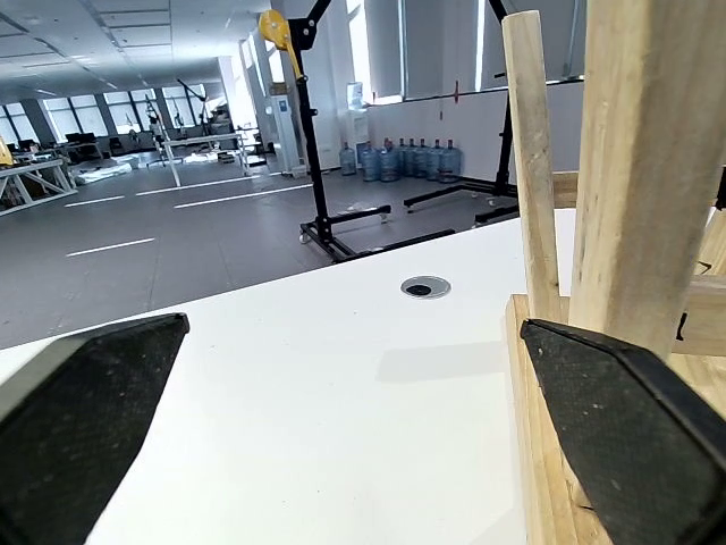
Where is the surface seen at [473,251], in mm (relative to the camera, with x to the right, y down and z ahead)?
(163, -68, 506)

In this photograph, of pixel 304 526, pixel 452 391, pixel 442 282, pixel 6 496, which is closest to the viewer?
pixel 6 496

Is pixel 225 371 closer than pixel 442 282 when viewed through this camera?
Yes

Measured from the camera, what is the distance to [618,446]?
0.061 meters

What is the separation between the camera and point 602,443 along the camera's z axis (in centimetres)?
6.5

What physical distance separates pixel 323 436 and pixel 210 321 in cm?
22.6

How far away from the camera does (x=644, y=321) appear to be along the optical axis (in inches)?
3.92

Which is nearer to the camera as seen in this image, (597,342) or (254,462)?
(597,342)

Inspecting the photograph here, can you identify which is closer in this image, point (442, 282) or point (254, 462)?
point (254, 462)

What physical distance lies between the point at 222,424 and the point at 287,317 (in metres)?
0.151

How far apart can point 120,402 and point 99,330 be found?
0.60 inches

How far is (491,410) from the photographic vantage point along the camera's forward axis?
0.252 m

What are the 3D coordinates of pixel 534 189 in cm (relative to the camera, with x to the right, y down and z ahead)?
(7.1, -4.5, 14.3)

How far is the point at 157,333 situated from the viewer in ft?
0.276

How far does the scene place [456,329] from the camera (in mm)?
344

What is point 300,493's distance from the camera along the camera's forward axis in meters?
0.214

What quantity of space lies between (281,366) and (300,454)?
3.92 inches

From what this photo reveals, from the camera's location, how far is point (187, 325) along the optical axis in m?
0.099

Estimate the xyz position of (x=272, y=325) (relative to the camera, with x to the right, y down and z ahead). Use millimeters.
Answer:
(-101, 31, 385)

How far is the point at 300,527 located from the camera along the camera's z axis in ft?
0.647

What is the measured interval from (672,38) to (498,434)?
0.721 feet

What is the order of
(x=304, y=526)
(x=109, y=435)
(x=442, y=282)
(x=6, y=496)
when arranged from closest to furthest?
(x=6, y=496)
(x=109, y=435)
(x=304, y=526)
(x=442, y=282)

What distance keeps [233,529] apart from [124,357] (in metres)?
0.178
